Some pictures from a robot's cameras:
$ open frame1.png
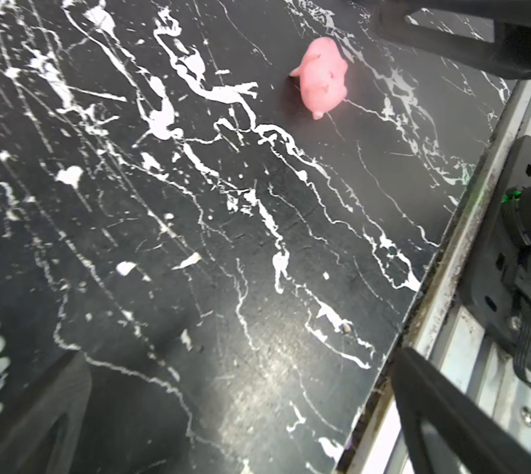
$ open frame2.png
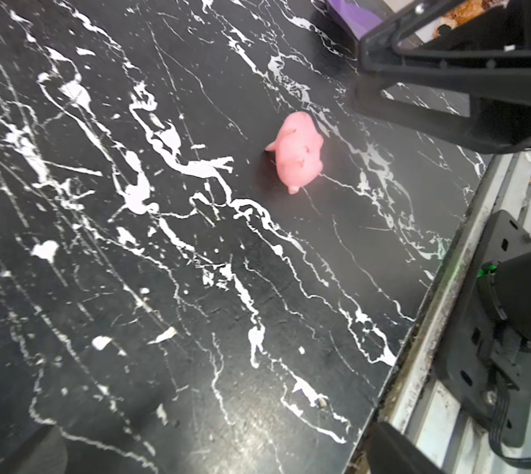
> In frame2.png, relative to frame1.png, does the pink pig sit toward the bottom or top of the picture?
bottom
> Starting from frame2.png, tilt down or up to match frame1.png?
down
